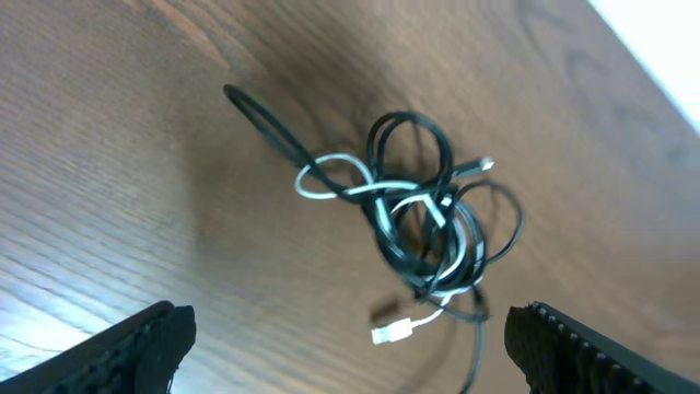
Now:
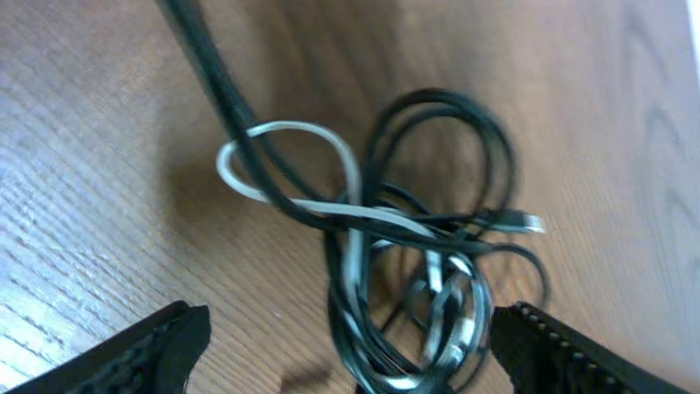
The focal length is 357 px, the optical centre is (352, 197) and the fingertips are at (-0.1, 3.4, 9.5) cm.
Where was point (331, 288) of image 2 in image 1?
[376, 235]
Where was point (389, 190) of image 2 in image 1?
[390, 175]
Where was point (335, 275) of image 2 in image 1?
[376, 228]
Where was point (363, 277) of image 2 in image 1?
[393, 225]
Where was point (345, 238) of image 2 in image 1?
[373, 206]
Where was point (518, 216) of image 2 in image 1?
[475, 162]
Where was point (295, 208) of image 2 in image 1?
[343, 195]
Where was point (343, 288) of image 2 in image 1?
[383, 233]
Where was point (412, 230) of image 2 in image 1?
[412, 190]
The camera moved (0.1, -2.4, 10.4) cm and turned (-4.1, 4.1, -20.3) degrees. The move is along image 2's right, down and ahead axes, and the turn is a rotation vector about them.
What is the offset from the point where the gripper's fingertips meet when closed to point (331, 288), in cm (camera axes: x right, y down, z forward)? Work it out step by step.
In image 1: (376, 235)
Lens distortion: small
Without the rotation = (376, 235) rotated by (4.1, -4.1, 20.3) degrees = (341, 211)
Parallax in y = 211 - 288 = -77 px
Pixels from centre = 211 - 197 = 14 px
Depth = (focal length * move down - pixels from centre * move ahead) / parallax = (357 * (-2.4) - 14 * 10.4) / (-77) = (-856.8 - 145.6) / (-77) = -1002.4 / (-77) = 13.0 cm
Right of the camera = (x - centre x) * depth / focal length = (331 - 352) * 13.0 / 357 = -0.8 cm
Down from the camera = (y - centre y) * depth / focal length = (288 - 197) * 13.0 / 357 = 3.3 cm
From the fingertips = (right, down, depth) - fingertips = (-0.8, 3.3, 13.0) - (-0.1, 3.4, 9.5) = (-0.7, -0.1, 3.5) cm
Between the fingers? no
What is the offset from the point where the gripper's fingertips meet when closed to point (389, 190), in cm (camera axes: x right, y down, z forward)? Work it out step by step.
In image 1: (390, 175)
Lens distortion: small, but the point shifts too little to triangulate reliably
Depth ~ 18.0 cm
Right of the camera = (x - centre x) * depth / focal length = (389 - 352) * 18.0 / 357 = 1.9 cm
Down from the camera = (y - centre y) * depth / focal length = (190 - 197) * 18.0 / 357 = -0.4 cm
From the fingertips = (right, down, depth) - fingertips = (1.9, -0.4, 18.0) - (-0.1, 3.4, 9.5) = (2.0, -3.8, 8.5) cm
Between the fingers? no
